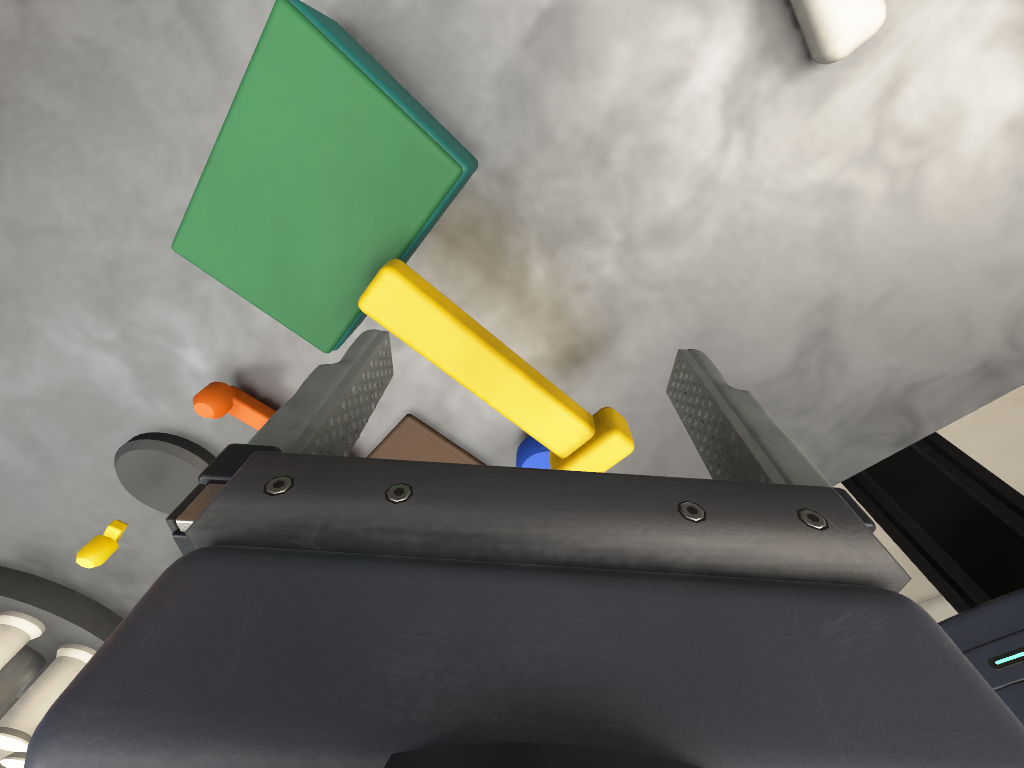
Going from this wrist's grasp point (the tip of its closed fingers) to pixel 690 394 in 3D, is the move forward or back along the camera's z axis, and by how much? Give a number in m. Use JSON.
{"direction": "back", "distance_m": 0.020}

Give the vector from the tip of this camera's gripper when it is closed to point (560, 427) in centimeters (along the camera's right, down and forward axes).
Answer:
(2.1, 3.4, 7.8)

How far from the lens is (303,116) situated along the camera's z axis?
0.186m

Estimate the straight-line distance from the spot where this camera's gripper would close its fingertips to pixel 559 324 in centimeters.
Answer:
14.0

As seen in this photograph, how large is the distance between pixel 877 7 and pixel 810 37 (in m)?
0.025

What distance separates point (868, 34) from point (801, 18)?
0.031 m

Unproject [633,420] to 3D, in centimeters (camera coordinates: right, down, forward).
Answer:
(10.0, 3.0, 33.9)

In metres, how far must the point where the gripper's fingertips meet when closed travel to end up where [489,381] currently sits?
0.067

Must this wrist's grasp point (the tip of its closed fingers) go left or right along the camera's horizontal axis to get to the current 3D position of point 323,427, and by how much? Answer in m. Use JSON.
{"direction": "left", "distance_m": 0.057}

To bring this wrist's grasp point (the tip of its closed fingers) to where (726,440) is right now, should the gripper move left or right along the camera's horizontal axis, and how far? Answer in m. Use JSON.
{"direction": "right", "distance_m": 0.054}

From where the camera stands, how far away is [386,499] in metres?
0.069

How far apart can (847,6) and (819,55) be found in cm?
1.9

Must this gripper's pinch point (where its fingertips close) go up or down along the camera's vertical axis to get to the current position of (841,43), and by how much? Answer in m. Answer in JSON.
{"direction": "up", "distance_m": 0.153}

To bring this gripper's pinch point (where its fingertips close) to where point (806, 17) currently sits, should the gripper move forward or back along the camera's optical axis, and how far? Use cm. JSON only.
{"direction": "forward", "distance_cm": 3.3}

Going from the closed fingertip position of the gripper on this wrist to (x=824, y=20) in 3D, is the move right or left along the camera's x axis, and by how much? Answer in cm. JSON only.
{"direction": "right", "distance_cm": 13.8}

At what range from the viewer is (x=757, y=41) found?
21.2cm

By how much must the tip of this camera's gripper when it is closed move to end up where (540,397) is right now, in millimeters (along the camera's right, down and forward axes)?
(8, 16, 68)

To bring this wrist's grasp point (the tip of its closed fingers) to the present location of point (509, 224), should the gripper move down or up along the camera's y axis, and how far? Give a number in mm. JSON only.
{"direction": "up", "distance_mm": 93}

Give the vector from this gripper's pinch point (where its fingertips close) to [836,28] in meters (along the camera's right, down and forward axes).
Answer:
(0.144, -0.158, 0.029)

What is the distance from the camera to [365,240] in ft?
0.702
